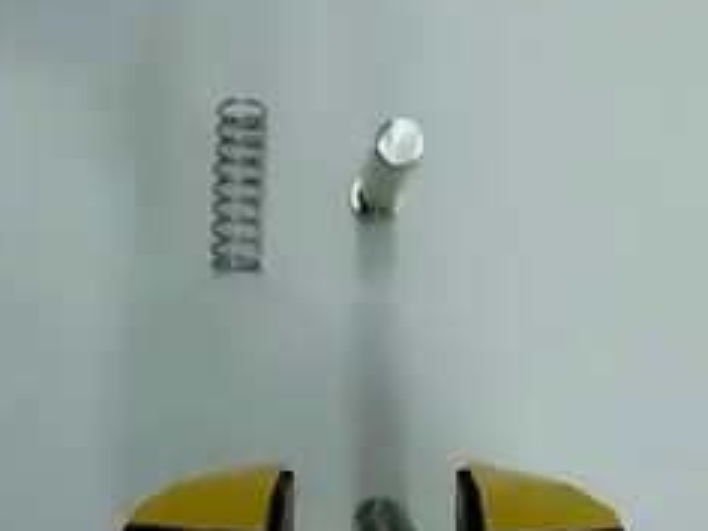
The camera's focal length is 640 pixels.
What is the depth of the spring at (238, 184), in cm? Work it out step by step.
True size ~ 5.6 cm
Edge pixels: (235, 272), (242, 101)
Size in the image = sqrt((242 - 235)**2 + (272 - 101)**2) = 171 px
Depth = focal length * true size / size in the image = 640 * 5.6 / 171 = 21.0 cm
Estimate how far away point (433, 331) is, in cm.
19.4
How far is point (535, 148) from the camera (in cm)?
21.2
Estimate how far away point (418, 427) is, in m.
0.19
